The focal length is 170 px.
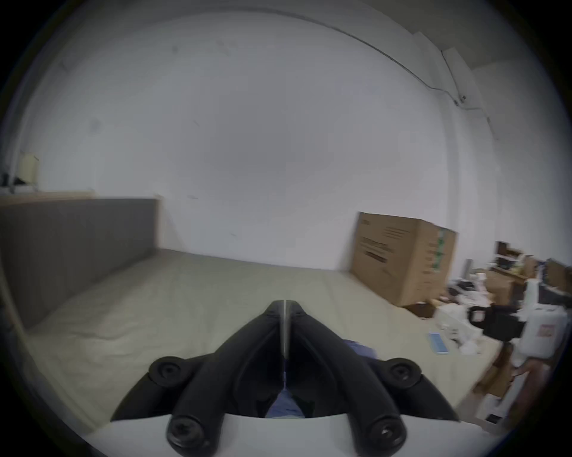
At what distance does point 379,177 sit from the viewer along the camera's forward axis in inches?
51.72

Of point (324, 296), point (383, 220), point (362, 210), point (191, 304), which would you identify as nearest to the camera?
point (191, 304)

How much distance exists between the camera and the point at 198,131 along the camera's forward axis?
100.7 centimetres

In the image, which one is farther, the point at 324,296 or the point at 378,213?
the point at 378,213

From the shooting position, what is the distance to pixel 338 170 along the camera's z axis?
4.062ft

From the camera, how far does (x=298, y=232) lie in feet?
4.047

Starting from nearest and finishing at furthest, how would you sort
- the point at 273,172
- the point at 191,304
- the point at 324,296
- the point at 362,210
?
the point at 191,304, the point at 324,296, the point at 273,172, the point at 362,210

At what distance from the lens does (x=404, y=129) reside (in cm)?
132.1

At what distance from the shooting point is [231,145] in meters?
1.072

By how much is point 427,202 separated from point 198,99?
2.459 m

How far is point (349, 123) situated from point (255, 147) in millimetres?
834

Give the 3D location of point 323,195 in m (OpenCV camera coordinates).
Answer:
(0.283, -0.256, 1.238)

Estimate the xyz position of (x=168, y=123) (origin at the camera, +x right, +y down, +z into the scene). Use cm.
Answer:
(-92.1, -83.2, 94.1)

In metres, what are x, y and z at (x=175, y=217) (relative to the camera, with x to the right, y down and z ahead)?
(-0.802, -0.086, 1.056)

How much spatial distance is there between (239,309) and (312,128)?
1292 millimetres

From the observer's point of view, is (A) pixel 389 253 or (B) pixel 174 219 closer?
(A) pixel 389 253

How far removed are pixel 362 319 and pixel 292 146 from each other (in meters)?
1.178

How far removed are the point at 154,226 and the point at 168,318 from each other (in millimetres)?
777

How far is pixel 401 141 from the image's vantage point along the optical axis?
132.5 cm

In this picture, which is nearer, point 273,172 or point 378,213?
point 273,172

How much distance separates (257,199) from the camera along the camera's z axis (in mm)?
1155

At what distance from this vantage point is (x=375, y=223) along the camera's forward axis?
1092mm

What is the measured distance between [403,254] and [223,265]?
113.4 centimetres
